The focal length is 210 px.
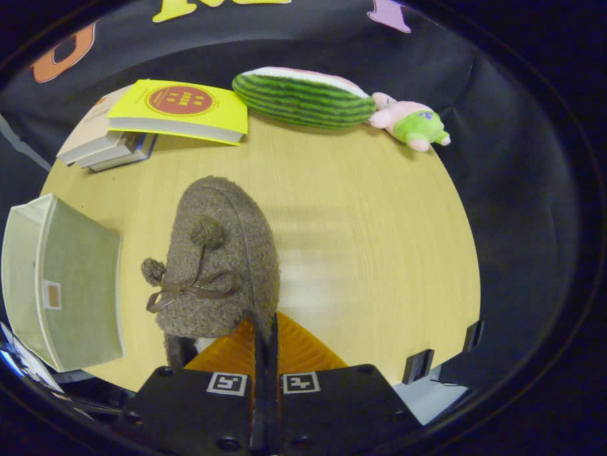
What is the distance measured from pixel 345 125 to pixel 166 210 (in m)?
0.40

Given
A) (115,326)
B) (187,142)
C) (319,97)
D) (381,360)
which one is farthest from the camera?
(187,142)

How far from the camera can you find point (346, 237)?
35.4 centimetres

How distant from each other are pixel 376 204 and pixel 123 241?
46.9 centimetres

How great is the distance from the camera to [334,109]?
0.35 m

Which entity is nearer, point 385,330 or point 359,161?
point 385,330

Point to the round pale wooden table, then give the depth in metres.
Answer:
(363, 208), 0.379 metres

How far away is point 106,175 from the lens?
1.025 feet

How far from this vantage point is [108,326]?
194 millimetres

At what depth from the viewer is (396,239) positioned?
37.0cm

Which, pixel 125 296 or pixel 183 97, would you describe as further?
pixel 183 97

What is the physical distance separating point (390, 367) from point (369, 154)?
0.49 meters

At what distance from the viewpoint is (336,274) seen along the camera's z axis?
0.33 meters

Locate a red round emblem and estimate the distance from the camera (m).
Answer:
(180,110), 0.287 m

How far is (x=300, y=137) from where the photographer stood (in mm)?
414

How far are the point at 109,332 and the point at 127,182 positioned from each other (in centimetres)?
33.5

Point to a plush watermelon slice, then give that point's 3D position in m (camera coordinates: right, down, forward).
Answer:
(304, 98), at (0.014, -0.274, 0.330)

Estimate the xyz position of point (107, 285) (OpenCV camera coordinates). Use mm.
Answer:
(-301, 103, 218)

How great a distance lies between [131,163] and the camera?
33.2cm

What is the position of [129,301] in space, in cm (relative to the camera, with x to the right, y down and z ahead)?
(-28.5, 14.2, 24.8)
